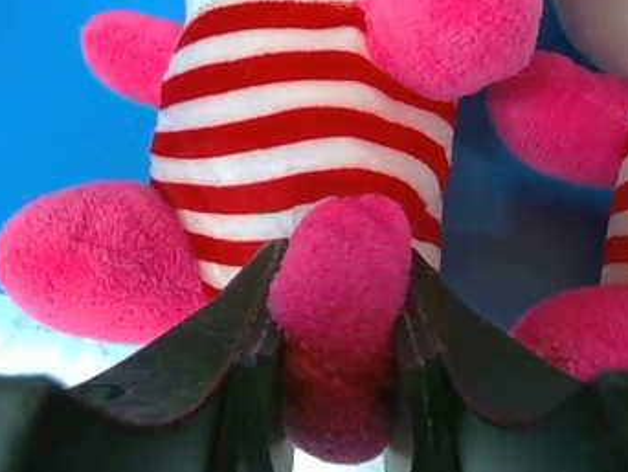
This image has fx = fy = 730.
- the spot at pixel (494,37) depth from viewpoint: 5 inches
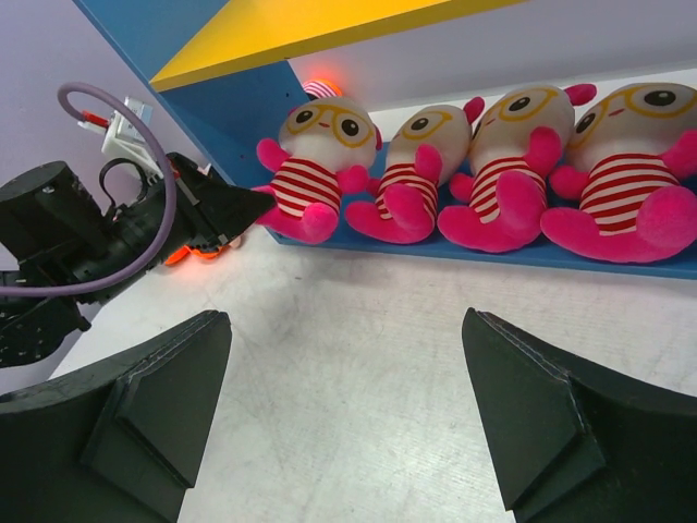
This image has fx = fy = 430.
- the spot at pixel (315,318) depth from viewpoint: 20 inches
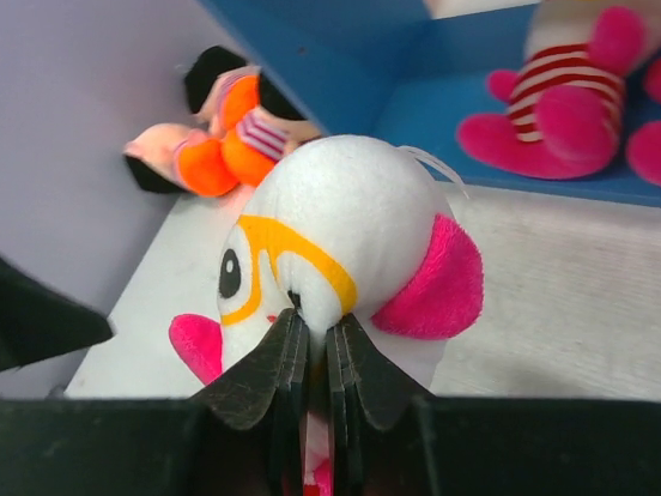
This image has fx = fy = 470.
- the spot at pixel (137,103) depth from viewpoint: 26 inches
